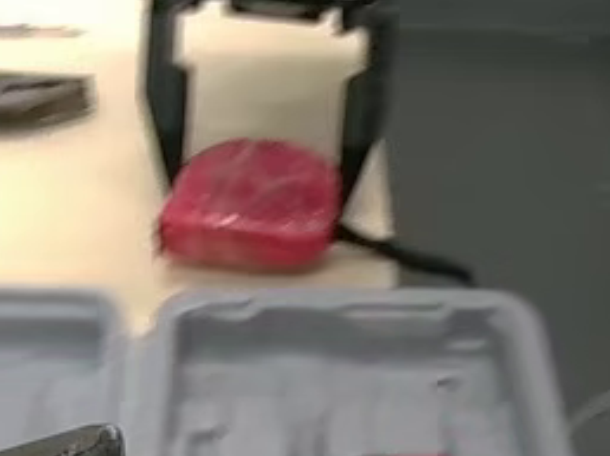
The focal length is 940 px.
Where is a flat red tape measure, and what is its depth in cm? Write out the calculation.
Location: (256, 204)
Edges: (164, 205), (341, 205)
Span in pixels = 341 - 164 = 177 px
True span: about 6.0 cm
Distance from the camera = focal length * true span / span in pixels = 940 * 6.0 / 177 = 31.9 cm
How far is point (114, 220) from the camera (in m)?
0.341
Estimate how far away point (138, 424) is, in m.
0.257
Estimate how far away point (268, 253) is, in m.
0.318
